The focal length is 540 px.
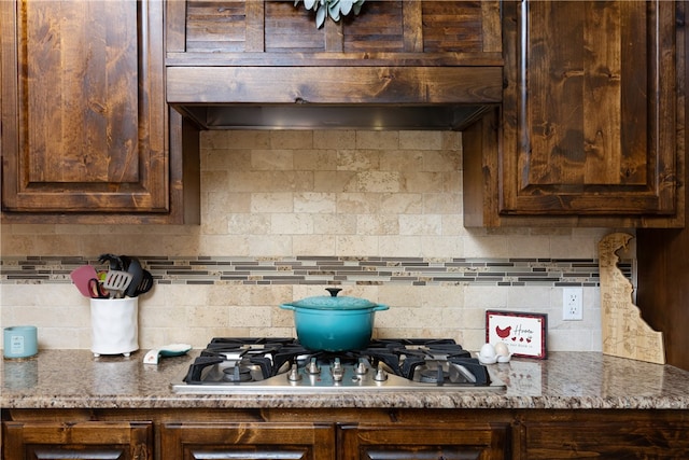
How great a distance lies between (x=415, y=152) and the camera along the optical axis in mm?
2154

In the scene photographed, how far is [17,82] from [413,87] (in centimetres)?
128

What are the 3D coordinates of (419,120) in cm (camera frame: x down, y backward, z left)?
(-43, -212, -29)

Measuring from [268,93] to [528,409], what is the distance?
3.91 feet

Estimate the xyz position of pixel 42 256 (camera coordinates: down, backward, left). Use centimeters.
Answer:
(11, -215, 120)

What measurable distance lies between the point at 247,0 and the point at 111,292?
1151 millimetres

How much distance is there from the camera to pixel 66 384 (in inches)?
65.3

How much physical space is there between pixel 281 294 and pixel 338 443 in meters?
0.73

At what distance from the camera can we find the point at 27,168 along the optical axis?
1.79 meters

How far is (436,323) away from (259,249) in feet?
2.48

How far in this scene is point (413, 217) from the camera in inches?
84.7

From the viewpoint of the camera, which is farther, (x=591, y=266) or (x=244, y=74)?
(x=591, y=266)

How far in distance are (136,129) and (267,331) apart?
35.5 inches

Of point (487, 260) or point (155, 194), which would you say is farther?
point (487, 260)

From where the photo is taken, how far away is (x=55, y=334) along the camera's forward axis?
2143 mm

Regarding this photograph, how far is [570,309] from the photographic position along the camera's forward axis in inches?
84.2

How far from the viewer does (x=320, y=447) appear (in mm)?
1550

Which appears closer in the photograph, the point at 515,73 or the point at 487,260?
the point at 515,73

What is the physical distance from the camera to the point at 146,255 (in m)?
2.15

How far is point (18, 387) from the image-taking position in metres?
1.62

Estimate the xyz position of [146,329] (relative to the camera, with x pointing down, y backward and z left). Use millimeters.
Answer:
(390, -2141, 778)
